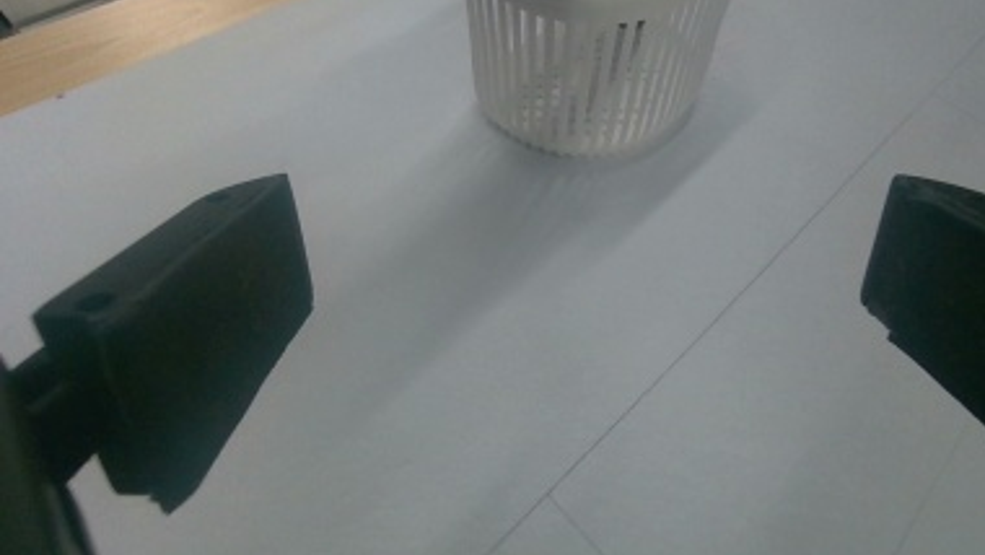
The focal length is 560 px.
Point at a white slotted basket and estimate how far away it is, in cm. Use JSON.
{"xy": [589, 58], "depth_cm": 21.3}
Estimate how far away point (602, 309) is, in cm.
23.0
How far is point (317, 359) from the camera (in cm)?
21.0
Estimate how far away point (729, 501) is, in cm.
19.1
